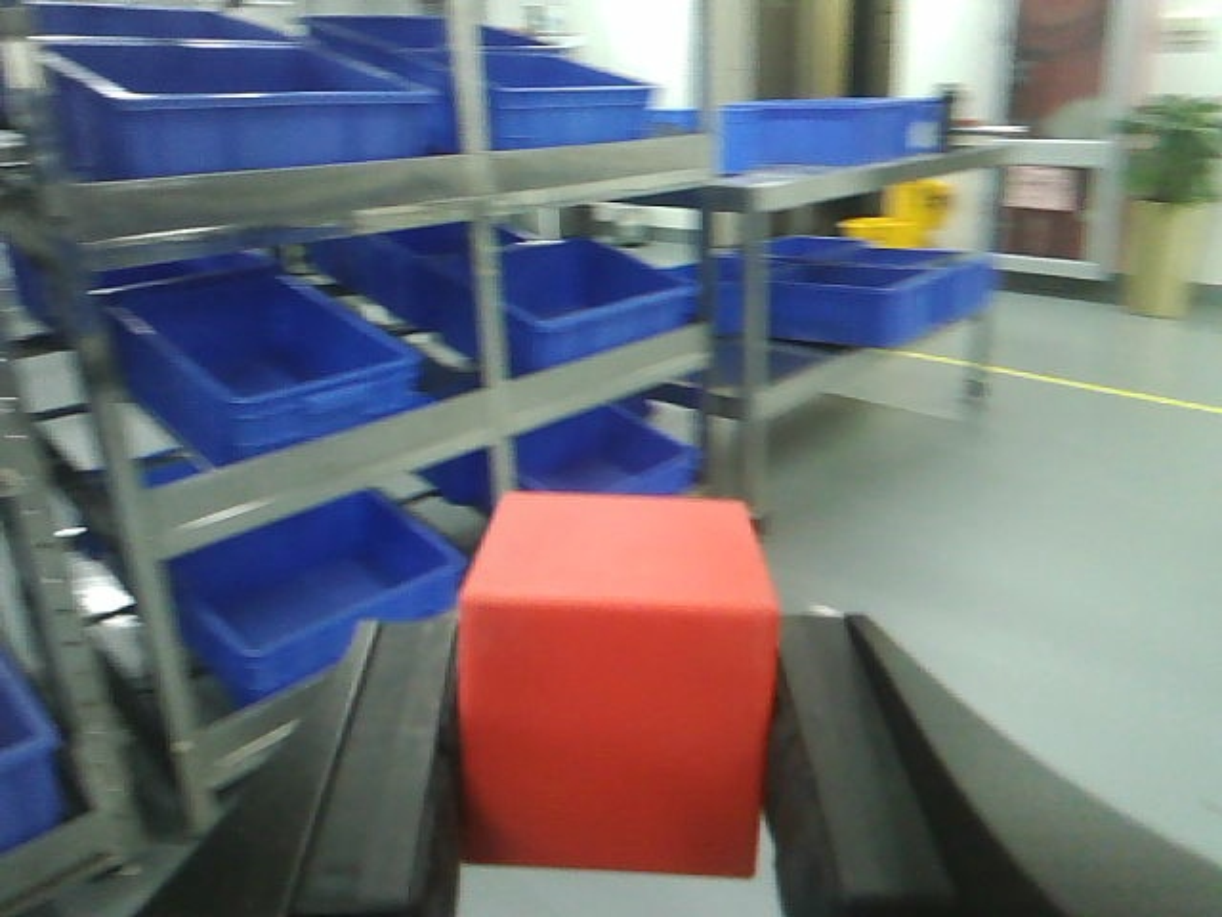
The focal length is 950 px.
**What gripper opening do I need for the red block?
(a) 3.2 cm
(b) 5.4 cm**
(a)

